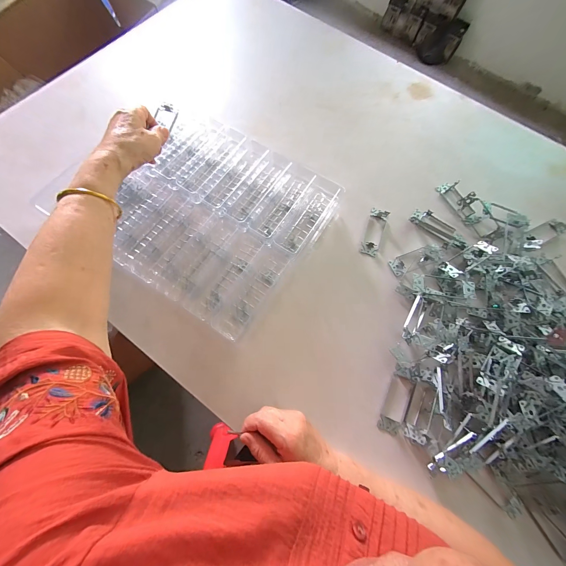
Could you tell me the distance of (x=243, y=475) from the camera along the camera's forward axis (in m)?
0.228

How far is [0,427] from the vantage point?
0.602 ft

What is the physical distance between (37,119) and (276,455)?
800 mm

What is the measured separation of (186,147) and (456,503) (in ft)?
2.474

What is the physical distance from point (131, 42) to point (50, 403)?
0.808 m

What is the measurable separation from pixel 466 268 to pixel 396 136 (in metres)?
0.338

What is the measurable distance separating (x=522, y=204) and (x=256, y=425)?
2.196 ft

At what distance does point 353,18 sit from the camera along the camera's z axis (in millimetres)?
1680

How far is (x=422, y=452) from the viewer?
38.1 centimetres

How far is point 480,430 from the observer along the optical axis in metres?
0.374

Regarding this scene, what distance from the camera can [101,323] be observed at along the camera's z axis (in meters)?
0.306

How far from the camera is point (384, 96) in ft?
2.006

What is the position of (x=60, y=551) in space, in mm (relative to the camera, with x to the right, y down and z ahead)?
(-118, 142, 134)

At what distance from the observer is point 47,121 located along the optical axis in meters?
0.544

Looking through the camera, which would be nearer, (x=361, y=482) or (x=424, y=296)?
(x=361, y=482)

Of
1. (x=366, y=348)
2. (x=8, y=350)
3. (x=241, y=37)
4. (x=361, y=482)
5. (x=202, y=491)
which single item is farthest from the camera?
(x=241, y=37)

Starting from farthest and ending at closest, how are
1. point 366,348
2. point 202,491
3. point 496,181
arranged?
point 496,181, point 366,348, point 202,491

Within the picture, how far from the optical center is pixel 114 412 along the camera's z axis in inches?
9.00

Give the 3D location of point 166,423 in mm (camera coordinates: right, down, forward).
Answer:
(-444, 536, 967)

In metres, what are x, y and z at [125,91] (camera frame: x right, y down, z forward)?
(-0.359, -0.435, 0.577)

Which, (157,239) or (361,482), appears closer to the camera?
(361,482)

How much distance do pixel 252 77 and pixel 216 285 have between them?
1.777ft

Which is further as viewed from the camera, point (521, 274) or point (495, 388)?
point (521, 274)
